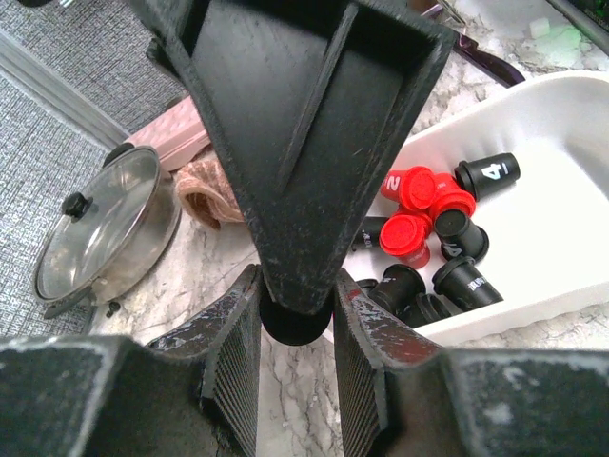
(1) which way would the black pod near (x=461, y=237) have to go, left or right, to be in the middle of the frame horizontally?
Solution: left
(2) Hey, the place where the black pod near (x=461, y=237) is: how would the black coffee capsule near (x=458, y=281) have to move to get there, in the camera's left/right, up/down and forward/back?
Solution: 0.2 inches right; 1.2 inches up; 0.3 inches forward
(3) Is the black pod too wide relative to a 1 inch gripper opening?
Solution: yes
